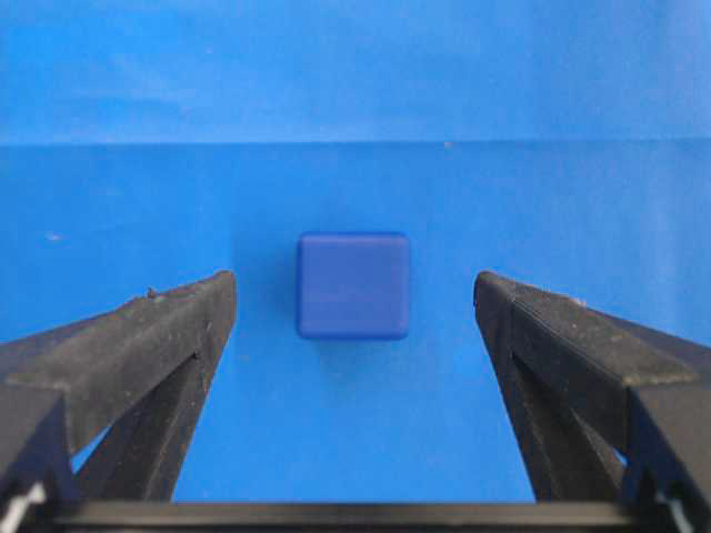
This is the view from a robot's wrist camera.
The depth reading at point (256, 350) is 29.8 cm.
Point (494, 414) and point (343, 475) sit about 6.8 cm from each other.
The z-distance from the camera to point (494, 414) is 29.5 cm.
